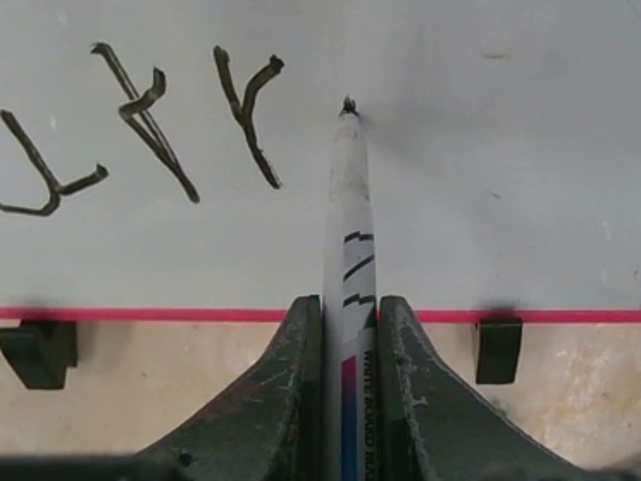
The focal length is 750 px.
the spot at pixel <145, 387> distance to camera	0.277 meters.
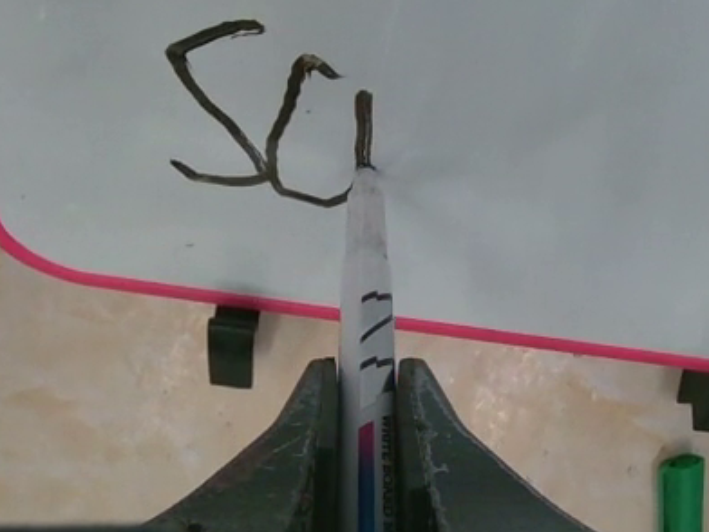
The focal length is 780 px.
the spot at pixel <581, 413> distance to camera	0.260 meters.
